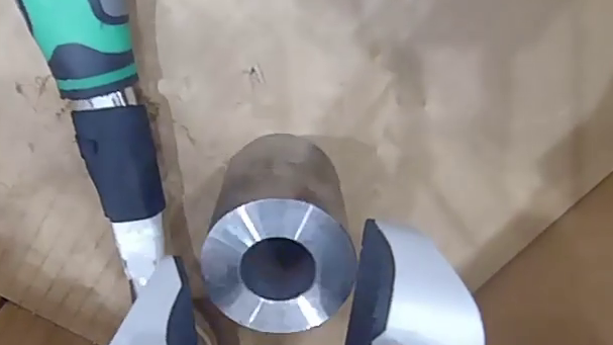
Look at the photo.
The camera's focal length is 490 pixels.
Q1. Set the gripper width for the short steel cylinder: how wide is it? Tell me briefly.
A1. Around 3.6 centimeters across.

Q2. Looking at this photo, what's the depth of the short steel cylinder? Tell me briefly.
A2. Looks like 12.7 centimeters.

